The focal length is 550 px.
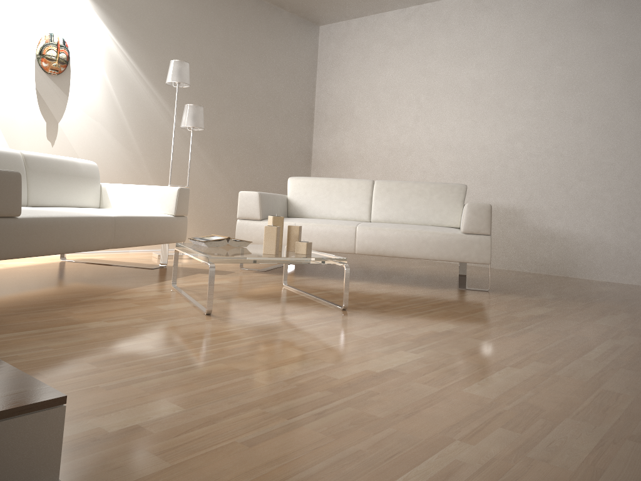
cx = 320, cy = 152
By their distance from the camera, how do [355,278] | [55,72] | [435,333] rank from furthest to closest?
1. [55,72]
2. [355,278]
3. [435,333]

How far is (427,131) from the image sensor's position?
5.90m

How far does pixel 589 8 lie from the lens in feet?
16.4

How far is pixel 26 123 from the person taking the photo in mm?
4240

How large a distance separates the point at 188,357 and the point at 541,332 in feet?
5.13

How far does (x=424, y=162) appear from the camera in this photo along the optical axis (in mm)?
5879

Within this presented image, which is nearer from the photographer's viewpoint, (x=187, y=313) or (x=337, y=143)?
(x=187, y=313)

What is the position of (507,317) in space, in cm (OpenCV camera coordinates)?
(94, 82, 274)

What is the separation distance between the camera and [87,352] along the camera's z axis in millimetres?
1726

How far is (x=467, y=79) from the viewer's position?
5.67 meters

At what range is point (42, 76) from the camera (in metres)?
4.34

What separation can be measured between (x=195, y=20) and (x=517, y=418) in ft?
16.2

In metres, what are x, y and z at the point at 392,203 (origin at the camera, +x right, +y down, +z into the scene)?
(0.57, 0.40, 4.32)

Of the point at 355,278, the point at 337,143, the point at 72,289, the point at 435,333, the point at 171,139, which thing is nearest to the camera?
the point at 435,333

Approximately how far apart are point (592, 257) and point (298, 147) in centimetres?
341

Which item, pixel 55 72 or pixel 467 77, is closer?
pixel 55 72

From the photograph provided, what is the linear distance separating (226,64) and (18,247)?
3.64 meters

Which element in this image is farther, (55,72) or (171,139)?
(171,139)

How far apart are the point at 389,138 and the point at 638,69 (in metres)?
2.52

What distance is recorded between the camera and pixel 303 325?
229 cm

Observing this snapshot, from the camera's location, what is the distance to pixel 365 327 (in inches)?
90.9

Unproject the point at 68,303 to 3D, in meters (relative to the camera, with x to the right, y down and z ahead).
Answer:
(-1.13, 0.68, 2.47)

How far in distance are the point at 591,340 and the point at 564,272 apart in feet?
9.10
